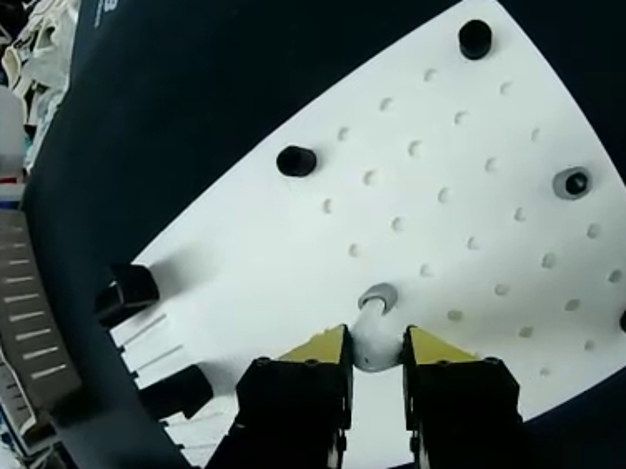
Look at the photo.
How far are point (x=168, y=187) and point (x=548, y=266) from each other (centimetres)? 18.7
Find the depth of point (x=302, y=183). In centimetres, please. 13.9
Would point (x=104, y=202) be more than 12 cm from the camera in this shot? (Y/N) Y
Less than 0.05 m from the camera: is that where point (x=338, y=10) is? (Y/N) N
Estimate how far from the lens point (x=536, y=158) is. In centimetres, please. 10.0
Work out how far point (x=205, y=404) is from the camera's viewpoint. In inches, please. 7.3
